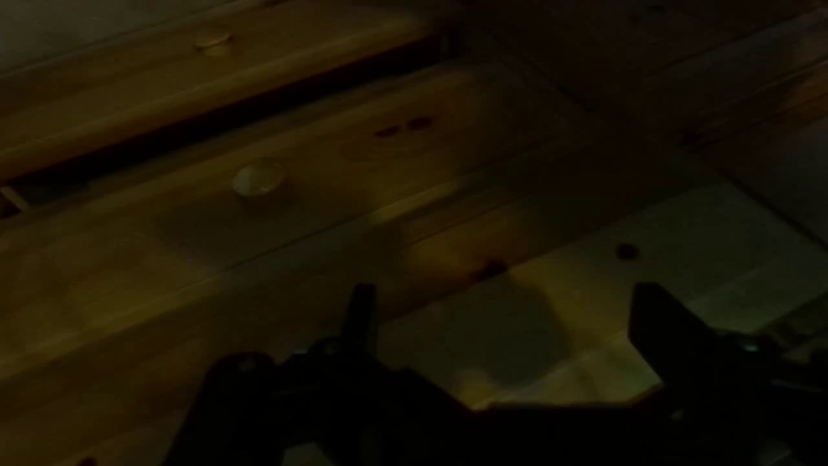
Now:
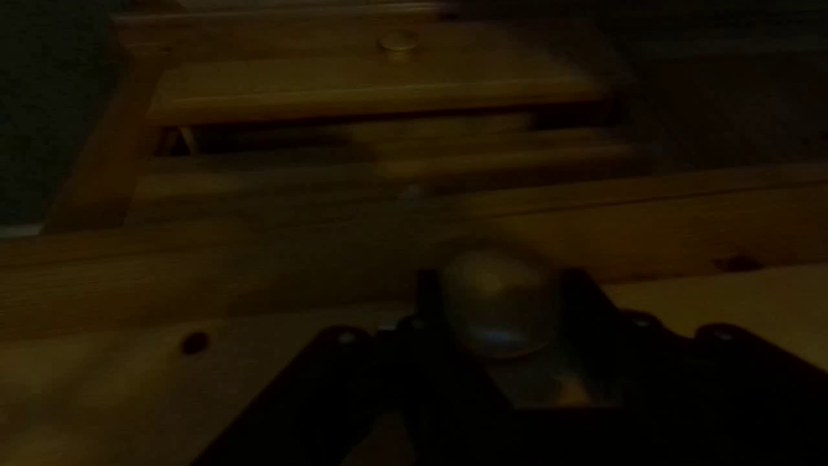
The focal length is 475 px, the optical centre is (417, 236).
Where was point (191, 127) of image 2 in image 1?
[10, 183]
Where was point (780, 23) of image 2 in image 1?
out of view
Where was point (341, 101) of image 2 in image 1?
[161, 109]
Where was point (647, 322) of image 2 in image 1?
on the gripper
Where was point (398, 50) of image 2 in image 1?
[215, 43]
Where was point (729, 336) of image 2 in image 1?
on the gripper
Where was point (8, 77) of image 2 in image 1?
out of view
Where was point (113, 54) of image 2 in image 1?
out of view
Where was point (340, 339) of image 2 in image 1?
on the gripper
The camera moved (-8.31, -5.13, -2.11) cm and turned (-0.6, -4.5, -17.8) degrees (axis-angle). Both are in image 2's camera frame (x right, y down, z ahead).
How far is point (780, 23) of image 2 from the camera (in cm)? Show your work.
Same point in image 1: out of view, so can't triangulate
Depth ≈ 74.6 cm
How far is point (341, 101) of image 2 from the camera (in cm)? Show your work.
Same point in image 1: (161, 109)
Lens distortion: small
With the camera's turn undone = (161, 109) rotated by (0.6, 4.5, 17.8) degrees = (255, 44)
Parallax in x = 255 - 341 = -86 px
Pixels from centre = 255 - 417 = -162 px
Depth = (focal length · move right - pixels from centre · move ahead) / parallax = (475 · (-8.31) - (-162) · (-2.11)) / (-86) = (-3947.25 - 341.82) / (-86) = -4289.07 / (-86) = 49.9 cm
